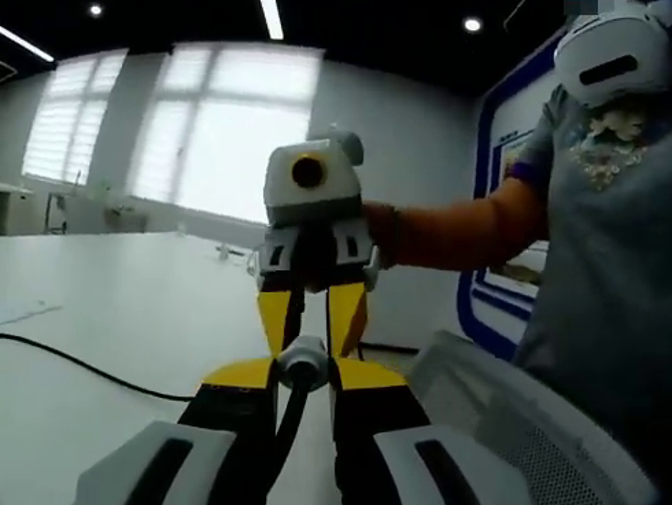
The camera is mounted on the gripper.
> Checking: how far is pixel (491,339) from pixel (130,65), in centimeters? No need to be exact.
approx 471 cm
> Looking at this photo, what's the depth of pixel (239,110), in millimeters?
Approximately 2486 mm.
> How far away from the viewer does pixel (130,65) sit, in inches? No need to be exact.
It's 94 in away.
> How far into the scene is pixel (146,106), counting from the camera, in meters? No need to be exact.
Approximately 2.43 m.
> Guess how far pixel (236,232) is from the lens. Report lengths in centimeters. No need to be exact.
It's 251 cm away.
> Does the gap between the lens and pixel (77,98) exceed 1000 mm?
yes
